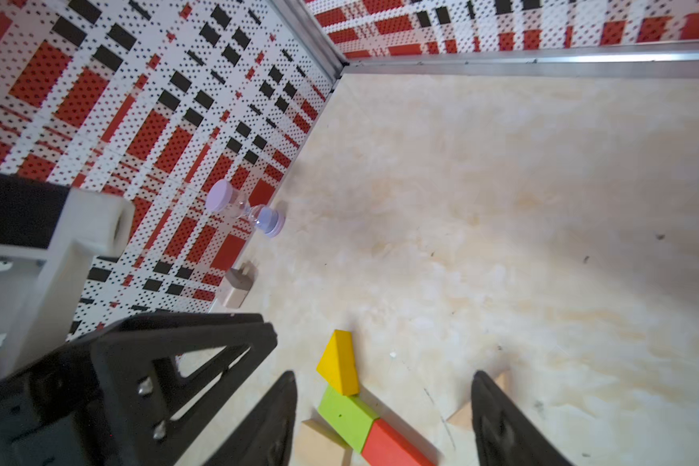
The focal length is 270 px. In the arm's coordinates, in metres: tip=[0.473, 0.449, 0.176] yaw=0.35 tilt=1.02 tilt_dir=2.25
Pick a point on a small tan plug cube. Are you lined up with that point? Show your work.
Small tan plug cube: at (237, 286)
Spot straight below the gripper: (473, 387)
Error right in the picture ≈ -0.316 m
Error up in the picture ≈ 0.120 m
Picture right, in the arm's axes = (cos(yaw), sin(yaw)) = (cos(0.35), sin(0.35)) = (0.939, 0.343)
Picture up, in the arm's axes = (-sin(yaw), cos(yaw)) = (-0.343, 0.939)
Move = error right × picture right + error up × picture up = -0.316 × (0.939, 0.343) + 0.120 × (-0.343, 0.939) = (-0.338, 0.004) m
Target = tip + move = (0.473, 0.449) + (-0.338, 0.004) = (0.135, 0.453) m
Length of the move = √((-0.338)² + 0.004²) = 0.338 m
Lined up (within 0.02 m)? 0.338 ≥ 0.02, so no
